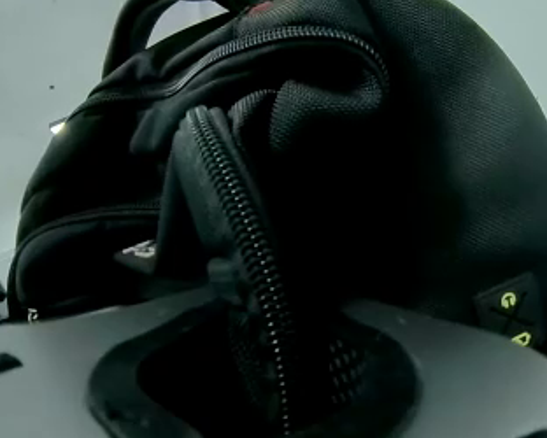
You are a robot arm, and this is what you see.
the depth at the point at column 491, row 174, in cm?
10.6 cm

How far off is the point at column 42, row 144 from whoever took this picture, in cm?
286.8 cm

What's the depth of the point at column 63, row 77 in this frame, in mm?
2131 mm

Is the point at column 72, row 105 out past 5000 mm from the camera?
no

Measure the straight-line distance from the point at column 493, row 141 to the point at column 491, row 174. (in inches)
0.6 in

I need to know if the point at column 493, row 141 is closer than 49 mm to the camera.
no

